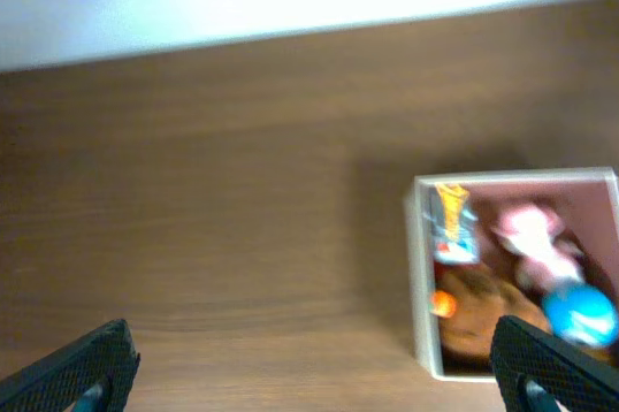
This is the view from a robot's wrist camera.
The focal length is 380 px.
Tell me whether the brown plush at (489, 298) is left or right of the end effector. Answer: Right, I think.
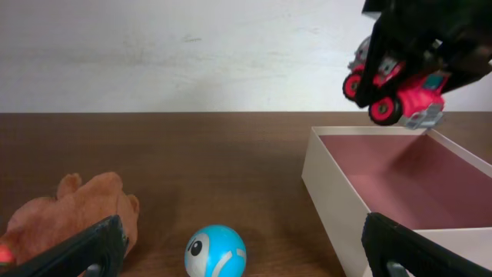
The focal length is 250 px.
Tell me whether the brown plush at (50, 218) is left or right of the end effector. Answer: Left, I think.
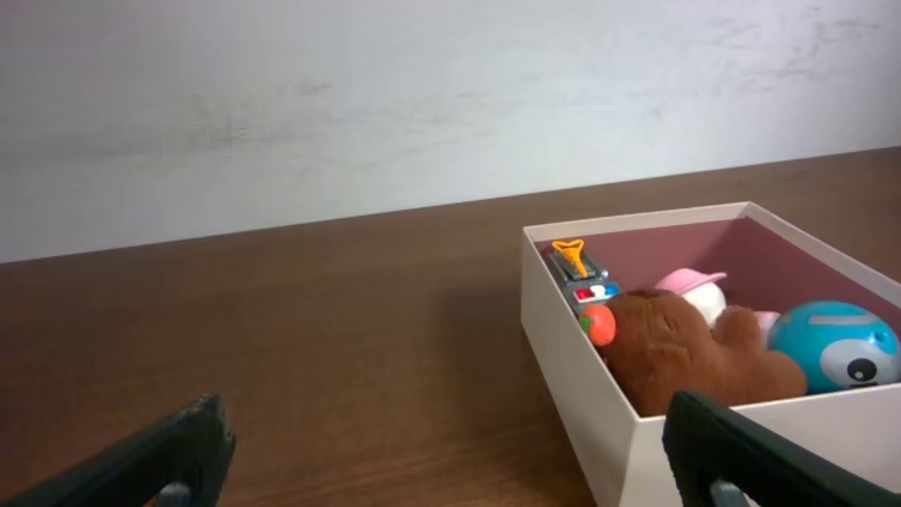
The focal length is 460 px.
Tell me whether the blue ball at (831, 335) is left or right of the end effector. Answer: Right, I think.
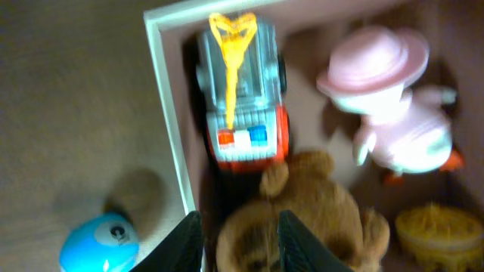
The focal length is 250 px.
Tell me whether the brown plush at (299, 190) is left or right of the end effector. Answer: Right, I think.
